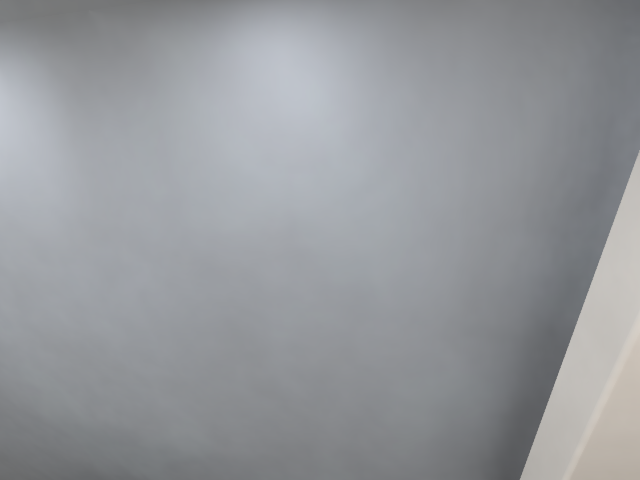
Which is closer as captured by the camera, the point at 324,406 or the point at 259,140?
the point at 259,140

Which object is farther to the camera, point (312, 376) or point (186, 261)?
point (312, 376)

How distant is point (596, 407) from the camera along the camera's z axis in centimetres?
30.0

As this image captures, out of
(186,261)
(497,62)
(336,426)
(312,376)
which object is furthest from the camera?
(336,426)

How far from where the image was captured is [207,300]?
1.889 ft

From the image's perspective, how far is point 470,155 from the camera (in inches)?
15.01

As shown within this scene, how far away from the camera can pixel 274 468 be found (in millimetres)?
772

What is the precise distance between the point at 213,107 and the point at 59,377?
827mm

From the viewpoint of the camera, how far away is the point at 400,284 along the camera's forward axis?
0.478m

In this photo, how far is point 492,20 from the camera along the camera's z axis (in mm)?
323

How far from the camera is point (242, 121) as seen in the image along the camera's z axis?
42.1 cm

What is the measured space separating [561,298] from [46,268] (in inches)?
35.41

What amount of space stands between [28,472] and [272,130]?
5.045ft

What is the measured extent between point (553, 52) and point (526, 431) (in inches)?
23.10

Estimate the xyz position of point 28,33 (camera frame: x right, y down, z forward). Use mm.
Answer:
(-397, -281, 430)

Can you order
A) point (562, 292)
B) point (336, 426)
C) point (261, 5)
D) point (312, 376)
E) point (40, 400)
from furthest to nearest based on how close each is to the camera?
point (40, 400) → point (336, 426) → point (312, 376) → point (562, 292) → point (261, 5)

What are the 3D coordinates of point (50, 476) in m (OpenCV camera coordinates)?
(-0.931, 0.817, 1.092)

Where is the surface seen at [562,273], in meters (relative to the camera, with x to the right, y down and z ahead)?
(0.322, 0.044, 0.420)

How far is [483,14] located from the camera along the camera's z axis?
0.322 meters

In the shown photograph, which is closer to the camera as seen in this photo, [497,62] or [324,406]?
[497,62]

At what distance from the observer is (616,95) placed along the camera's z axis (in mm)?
328

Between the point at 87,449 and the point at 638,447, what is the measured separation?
125.9cm

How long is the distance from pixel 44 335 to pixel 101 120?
22.62 inches
